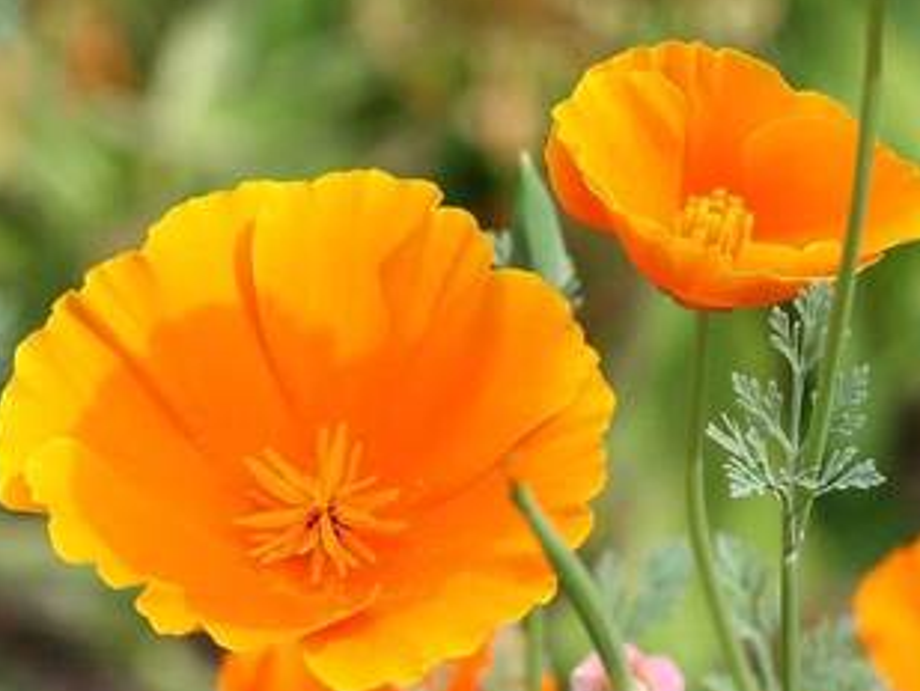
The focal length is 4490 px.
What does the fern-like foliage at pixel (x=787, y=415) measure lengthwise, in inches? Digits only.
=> 1
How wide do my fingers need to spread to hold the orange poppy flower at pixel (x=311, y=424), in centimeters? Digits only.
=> 6
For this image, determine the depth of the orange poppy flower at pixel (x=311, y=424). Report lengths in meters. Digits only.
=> 0.49
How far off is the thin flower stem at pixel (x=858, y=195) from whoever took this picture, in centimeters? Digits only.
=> 46
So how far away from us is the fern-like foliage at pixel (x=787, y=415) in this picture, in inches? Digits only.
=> 19
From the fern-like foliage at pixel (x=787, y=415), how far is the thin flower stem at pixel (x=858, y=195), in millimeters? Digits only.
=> 46
